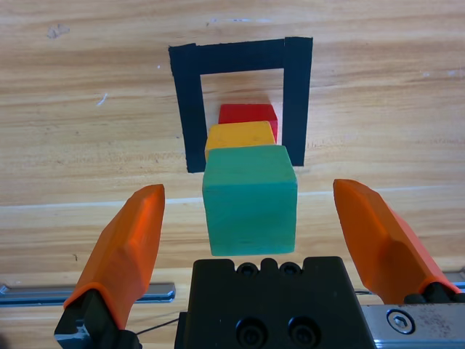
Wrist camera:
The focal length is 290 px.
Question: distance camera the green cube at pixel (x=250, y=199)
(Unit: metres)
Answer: Around 0.119 m

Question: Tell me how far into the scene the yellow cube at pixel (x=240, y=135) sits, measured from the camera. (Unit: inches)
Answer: Around 6.7 in

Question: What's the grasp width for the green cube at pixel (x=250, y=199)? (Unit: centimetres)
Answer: Around 3.9 cm

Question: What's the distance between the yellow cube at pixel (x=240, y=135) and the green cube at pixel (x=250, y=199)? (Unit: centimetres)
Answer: Around 6.1 cm

